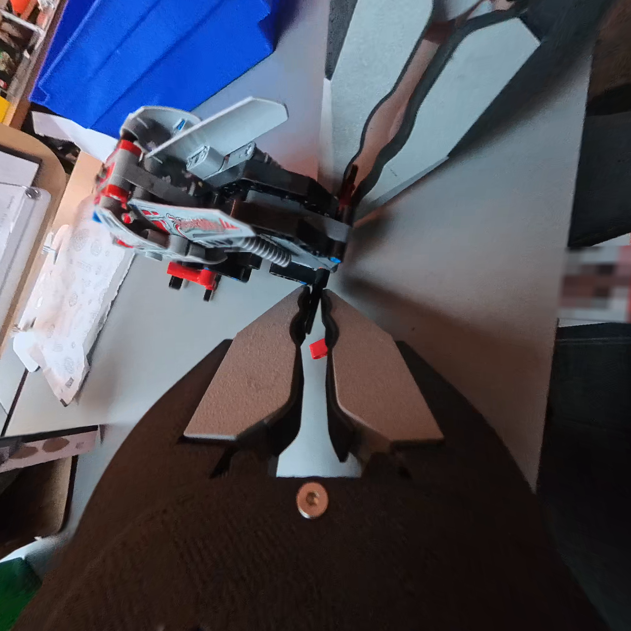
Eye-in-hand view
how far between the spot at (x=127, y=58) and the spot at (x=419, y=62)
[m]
0.283 meters
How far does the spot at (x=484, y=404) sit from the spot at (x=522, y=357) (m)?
0.025 meters
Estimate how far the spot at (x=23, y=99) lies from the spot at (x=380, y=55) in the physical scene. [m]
1.837 meters
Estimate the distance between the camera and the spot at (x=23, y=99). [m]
1.132 meters
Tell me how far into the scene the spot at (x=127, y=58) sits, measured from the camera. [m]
0.260 meters
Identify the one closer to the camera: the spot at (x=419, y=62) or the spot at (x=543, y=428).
The spot at (x=543, y=428)
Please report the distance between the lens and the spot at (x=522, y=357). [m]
0.108 meters
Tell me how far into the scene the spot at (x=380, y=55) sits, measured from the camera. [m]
0.098 meters
